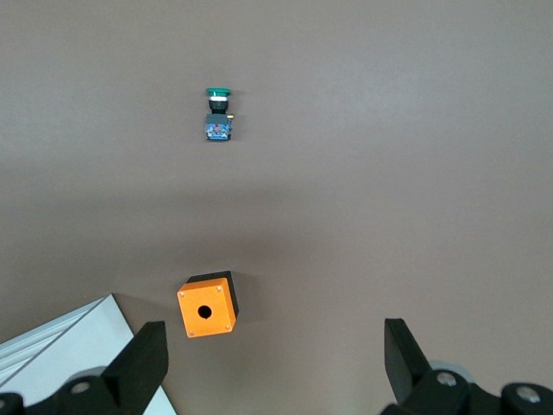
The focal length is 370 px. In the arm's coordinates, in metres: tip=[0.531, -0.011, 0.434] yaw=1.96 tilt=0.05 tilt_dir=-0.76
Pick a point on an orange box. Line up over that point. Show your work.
Orange box: pixel (207, 297)
Where the gripper would land: (304, 190)
Offset right in the image ≈ -0.149 m
Offset up in the image ≈ -0.157 m
Image right, in the arm's axes = (cos(yaw), sin(yaw)) = (cos(1.96), sin(1.96)) = (-0.379, 0.925)
Image up, in the arm's axes = (-sin(yaw), cos(yaw)) = (-0.925, -0.379)
Move = offset right × image right + offset up × image up = -0.149 × (-0.379, 0.925) + (-0.157) × (-0.925, -0.379) = (0.202, -0.078) m
Target = tip + move = (0.531, -0.011) + (0.202, -0.078) = (0.733, -0.089) m
Length of the move = √(0.202² + (-0.078)²) = 0.217 m
Lined up already (within 0.02 m)? 0.217 ≥ 0.02, so no
